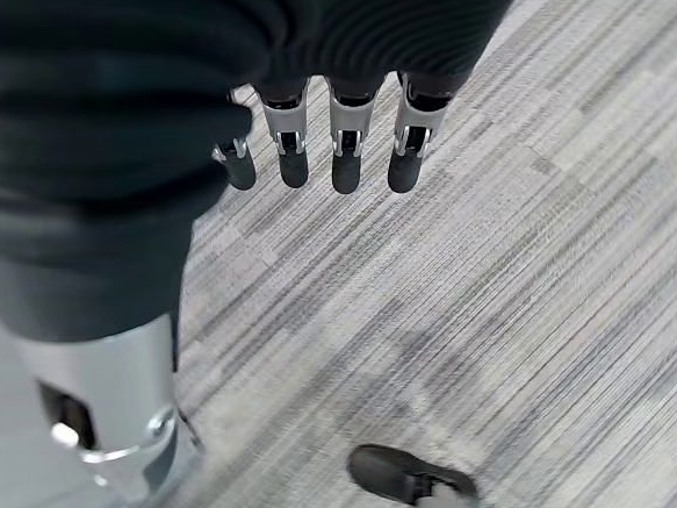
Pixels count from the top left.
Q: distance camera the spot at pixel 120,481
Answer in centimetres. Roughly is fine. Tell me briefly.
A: I'd estimate 8 centimetres.
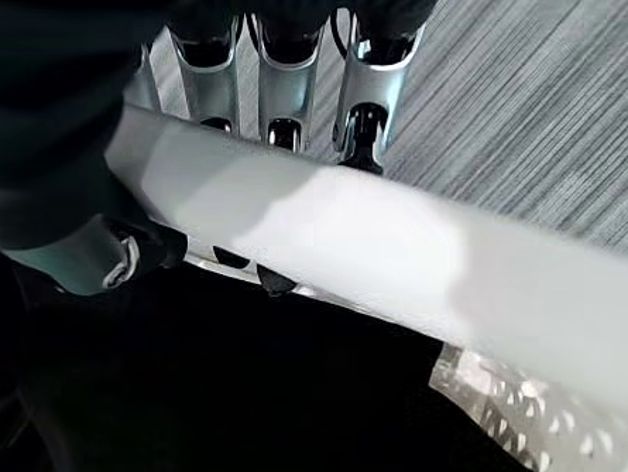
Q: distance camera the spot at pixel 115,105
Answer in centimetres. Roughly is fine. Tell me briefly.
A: I'd estimate 6 centimetres.
